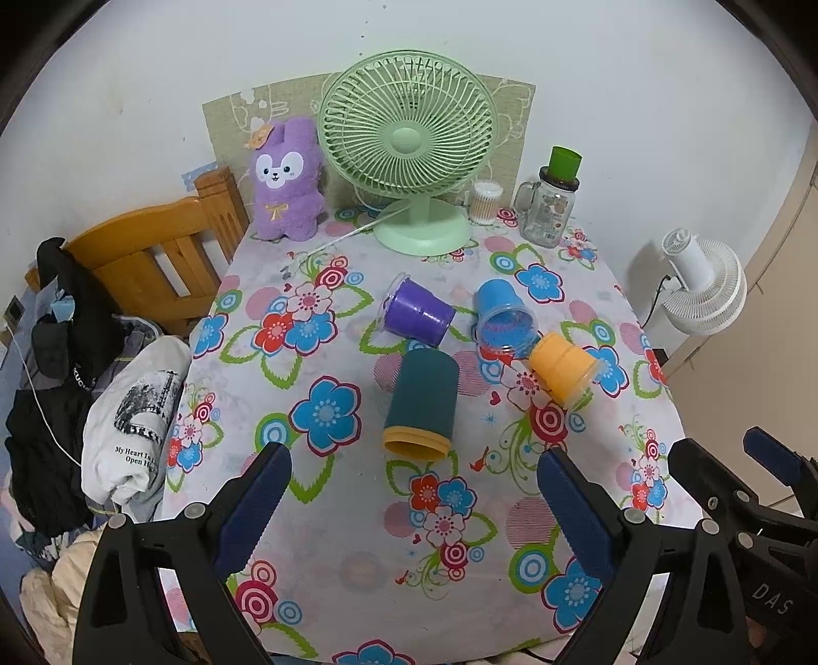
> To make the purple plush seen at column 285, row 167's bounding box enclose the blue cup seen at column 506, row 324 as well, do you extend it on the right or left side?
right
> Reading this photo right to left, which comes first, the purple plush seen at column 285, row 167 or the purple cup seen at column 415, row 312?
the purple cup
